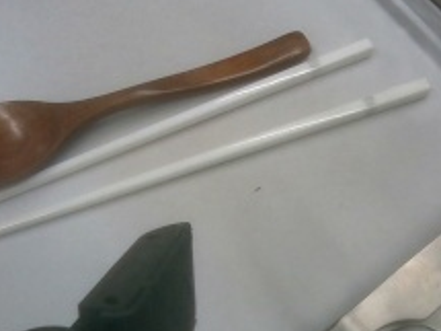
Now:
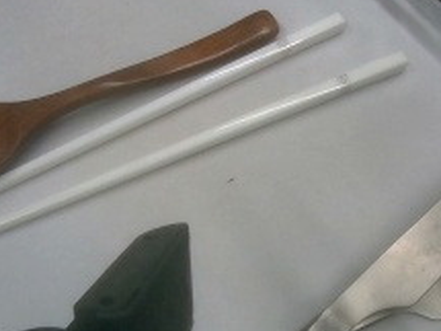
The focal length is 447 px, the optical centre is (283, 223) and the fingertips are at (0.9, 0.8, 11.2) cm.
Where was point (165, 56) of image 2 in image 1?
[201, 69]
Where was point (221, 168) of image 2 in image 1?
[249, 177]
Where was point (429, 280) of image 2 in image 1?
out of view
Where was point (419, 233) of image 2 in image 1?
[435, 250]
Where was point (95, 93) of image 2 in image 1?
[134, 99]
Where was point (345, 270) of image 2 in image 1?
[360, 282]
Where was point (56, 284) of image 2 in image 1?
[85, 276]
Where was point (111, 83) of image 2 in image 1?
[149, 91]
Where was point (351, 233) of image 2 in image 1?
[369, 247]
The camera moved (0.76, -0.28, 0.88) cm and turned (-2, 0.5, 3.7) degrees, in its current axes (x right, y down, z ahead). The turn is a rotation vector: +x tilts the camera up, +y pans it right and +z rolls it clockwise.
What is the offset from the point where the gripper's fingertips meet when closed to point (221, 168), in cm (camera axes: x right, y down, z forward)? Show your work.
Match in image 1: (249, 177)
Lens distortion: small
Corrected for the turn = (249, 177) rotated by (2, -0.5, -3.7) degrees = (242, 164)
Disparity in x = 242 − 221 = 21 px
Pixels from centre = 242 − 283 = -41 px
Depth = (focal length × move right − pixels from centre × move ahead) / disparity = (447 × 0.76 − (-41) × 0.88) / 21 = (339.72 − (-36.08)) / 21 = 375.8 / 21 = 17.9 cm
Right of the camera = (x − centre x) × depth / focal length = (221 − 283) × 17.9 / 447 = -2.5 cm
Down from the camera = (y − centre y) × depth / focal length = (168 − 223) × 17.9 / 447 = -2.2 cm
Offset = (right, down, depth) − fingertips = (-2.5, -2.2, 17.9) − (0.9, 0.8, 11.2) = (-3.4, -3.0, 6.7) cm
Is that point where the fingertips would close? no
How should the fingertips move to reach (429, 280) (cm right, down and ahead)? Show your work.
Match in image 1: out of view, so can't triangulate
Estimated depth ≈ 16.1 cm
Right of the camera = (x − centre x) × depth / focal length = (429 − 283) × 16.1 / 447 = 5.3 cm
Down from the camera = (y − centre y) × depth / focal length = (280 − 223) × 16.1 / 447 = 2.1 cm
Offset = (right, down, depth) − fingertips = (5.3, 2.1, 16.1) − (0.9, 0.8, 11.2) = (4.4, 1.3, 4.9) cm
Is that point where the fingertips would close? no
